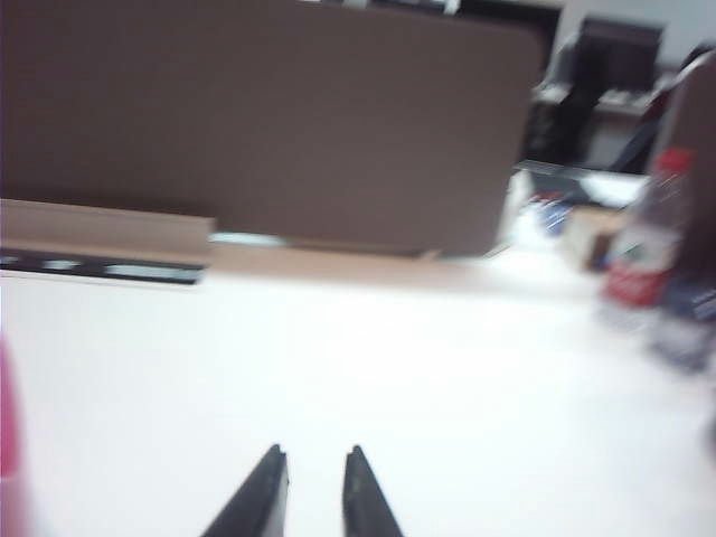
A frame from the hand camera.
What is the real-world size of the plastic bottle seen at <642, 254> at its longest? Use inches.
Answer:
About 9.0 inches
